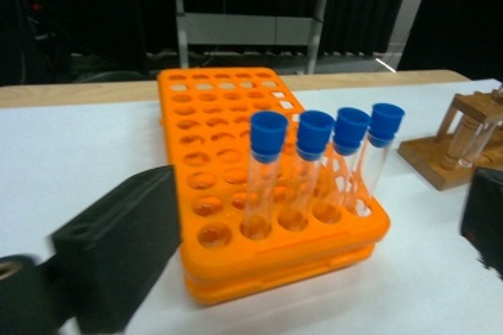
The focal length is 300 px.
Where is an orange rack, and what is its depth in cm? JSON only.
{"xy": [235, 265], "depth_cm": 15.2}
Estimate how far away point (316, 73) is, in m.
2.129
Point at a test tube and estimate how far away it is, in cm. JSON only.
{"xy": [268, 122], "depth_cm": 13.2}
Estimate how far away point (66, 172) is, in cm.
24.6
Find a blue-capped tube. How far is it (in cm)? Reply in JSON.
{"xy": [352, 122], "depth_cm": 14.0}
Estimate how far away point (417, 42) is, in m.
1.441
